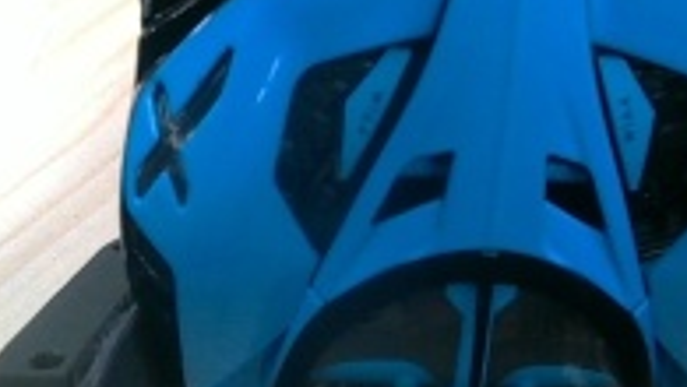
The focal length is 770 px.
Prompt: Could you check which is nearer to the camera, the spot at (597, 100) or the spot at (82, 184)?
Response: Should be the spot at (597, 100).

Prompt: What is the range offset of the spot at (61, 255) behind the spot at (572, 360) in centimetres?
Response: 16.9 cm more distance.

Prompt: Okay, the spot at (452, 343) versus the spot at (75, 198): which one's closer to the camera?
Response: The spot at (452, 343) sits closer.

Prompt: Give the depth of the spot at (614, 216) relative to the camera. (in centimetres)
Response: The depth is 6.2 cm.

